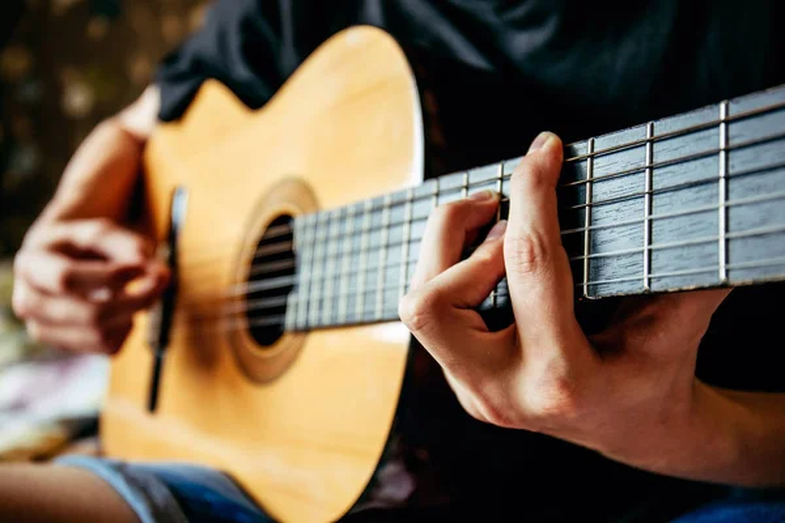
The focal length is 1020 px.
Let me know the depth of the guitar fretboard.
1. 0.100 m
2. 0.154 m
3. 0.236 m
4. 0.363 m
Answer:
4.
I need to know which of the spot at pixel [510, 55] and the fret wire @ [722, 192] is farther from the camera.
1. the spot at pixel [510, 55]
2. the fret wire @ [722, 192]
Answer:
1.
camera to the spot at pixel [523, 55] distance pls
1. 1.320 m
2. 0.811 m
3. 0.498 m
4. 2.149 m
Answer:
3.
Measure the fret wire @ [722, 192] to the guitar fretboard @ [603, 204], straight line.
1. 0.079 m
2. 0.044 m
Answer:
2.
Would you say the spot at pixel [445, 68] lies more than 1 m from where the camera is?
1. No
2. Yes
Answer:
1.
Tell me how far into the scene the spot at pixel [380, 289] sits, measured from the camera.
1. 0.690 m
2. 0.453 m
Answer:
2.
